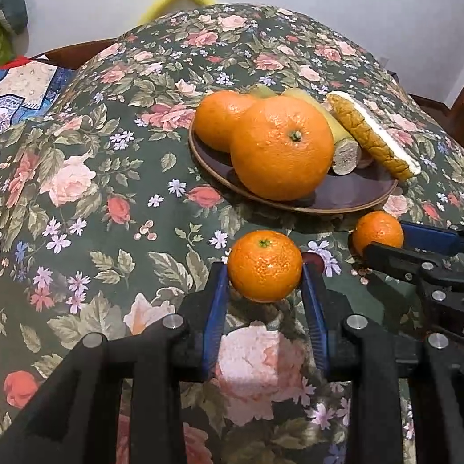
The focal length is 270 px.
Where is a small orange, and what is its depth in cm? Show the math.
Pixel: (264, 266)
Opposite edges: (228, 259), (300, 273)
Span in the image = sqrt((300 - 228)^2 + (273 - 259)^2) = 73 px
True span: about 3.1 cm
Distance from the camera = focal length * true span / span in the image = 270 * 3.1 / 73 = 11.5 cm
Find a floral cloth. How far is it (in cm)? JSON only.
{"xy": [93, 221], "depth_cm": 14.8}
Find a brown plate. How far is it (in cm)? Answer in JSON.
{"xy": [366, 188], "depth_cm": 22.0}
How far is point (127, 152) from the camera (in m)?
0.193
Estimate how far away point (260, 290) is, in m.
0.107
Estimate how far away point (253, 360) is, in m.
0.124
